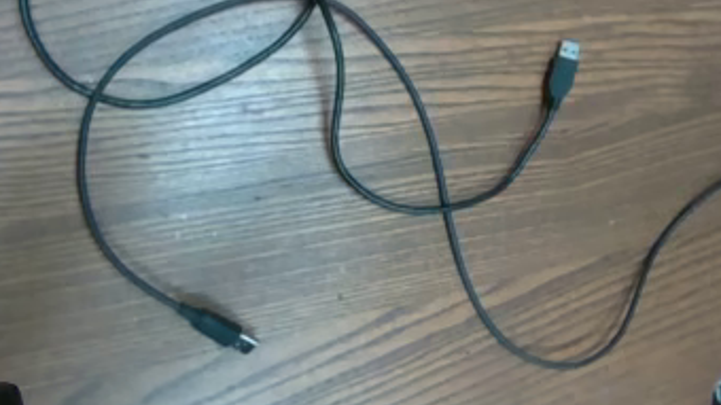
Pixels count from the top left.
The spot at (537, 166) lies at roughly 0.456 meters from the camera.
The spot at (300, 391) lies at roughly 0.415 meters from the camera.
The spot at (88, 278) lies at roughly 0.375 meters from the camera.
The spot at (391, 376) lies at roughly 0.432 meters from the camera.
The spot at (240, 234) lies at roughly 0.399 meters from the camera.
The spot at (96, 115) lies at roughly 0.372 meters from the camera.
